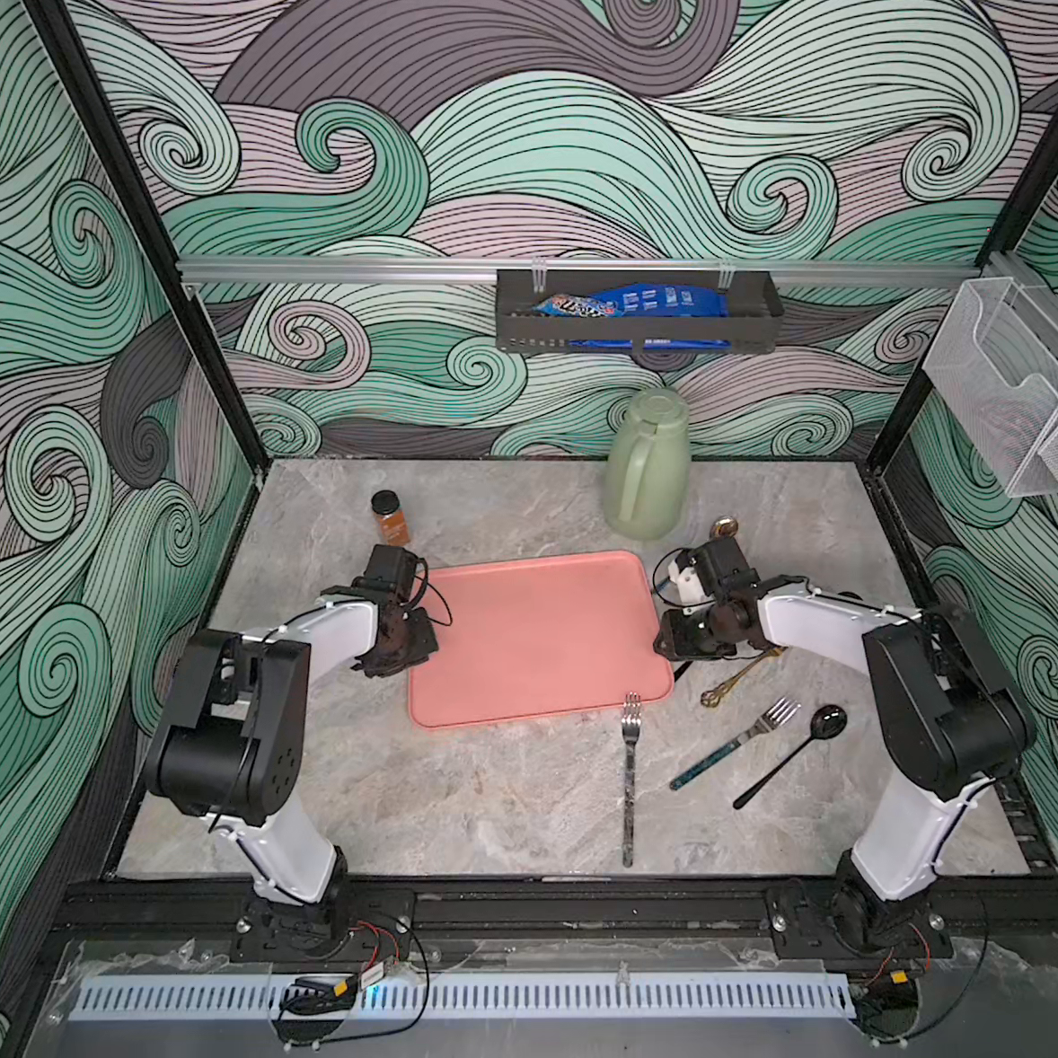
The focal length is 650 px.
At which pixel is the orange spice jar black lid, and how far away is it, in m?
(385, 502), 1.040 m
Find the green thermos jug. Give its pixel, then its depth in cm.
(648, 461), 94.9 cm
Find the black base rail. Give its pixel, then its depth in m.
(454, 924), 0.759 m
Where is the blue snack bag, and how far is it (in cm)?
(632, 300), 94.3 cm
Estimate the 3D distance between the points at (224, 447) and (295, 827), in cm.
79.4
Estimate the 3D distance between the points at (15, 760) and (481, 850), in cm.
52.2
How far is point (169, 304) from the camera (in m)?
0.988
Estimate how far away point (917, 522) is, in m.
1.169
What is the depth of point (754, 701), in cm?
93.0
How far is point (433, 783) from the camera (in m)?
0.855
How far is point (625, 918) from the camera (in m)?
0.763
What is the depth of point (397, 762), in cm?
87.5
